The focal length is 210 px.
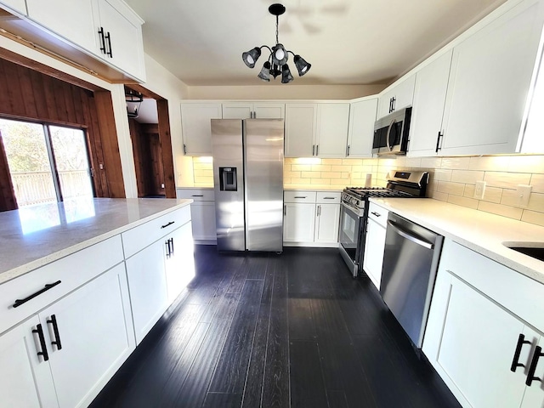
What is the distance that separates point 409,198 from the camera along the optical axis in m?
2.23

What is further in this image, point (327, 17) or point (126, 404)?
point (327, 17)

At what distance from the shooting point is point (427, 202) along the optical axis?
2.01 metres

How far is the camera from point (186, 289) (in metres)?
2.23

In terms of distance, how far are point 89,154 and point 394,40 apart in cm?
434

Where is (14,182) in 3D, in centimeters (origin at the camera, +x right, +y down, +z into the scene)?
(-319, -27, 263)

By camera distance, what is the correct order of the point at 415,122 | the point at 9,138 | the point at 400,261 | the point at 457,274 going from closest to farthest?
the point at 457,274 < the point at 400,261 < the point at 415,122 < the point at 9,138

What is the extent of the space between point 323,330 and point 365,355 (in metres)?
0.33

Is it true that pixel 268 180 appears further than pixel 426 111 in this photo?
Yes

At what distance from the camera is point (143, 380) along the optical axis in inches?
51.4

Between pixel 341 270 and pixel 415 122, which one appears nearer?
pixel 415 122

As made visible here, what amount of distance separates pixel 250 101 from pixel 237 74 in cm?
39

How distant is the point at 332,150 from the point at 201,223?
2349 mm

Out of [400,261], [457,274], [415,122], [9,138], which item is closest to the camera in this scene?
[457,274]

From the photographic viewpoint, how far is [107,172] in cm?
219

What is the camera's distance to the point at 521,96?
1124mm

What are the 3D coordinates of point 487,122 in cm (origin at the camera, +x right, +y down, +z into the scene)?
(134, -51, 133)

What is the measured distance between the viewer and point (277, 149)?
2.89m

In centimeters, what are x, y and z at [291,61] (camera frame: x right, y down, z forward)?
(24, -179, 268)

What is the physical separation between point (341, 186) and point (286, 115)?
1450 millimetres

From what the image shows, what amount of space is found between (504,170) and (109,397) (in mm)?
2929

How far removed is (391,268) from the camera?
1.79 metres

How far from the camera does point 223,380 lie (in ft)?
4.29
